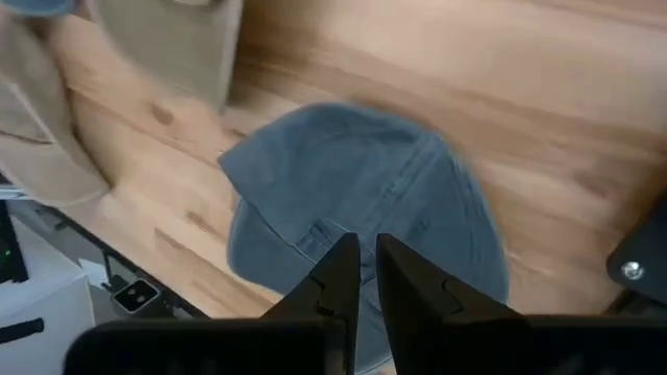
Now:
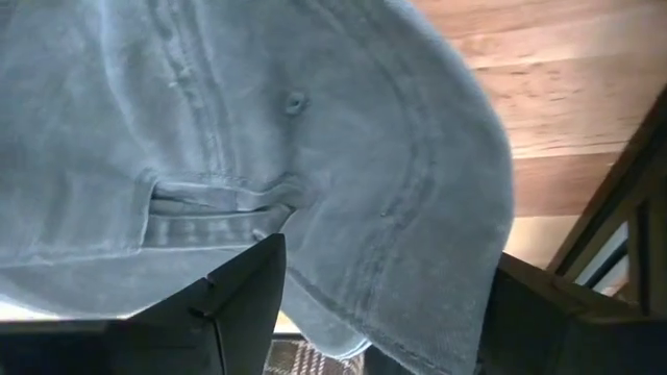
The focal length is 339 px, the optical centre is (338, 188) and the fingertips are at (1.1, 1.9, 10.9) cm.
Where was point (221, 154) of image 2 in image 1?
[375, 224]
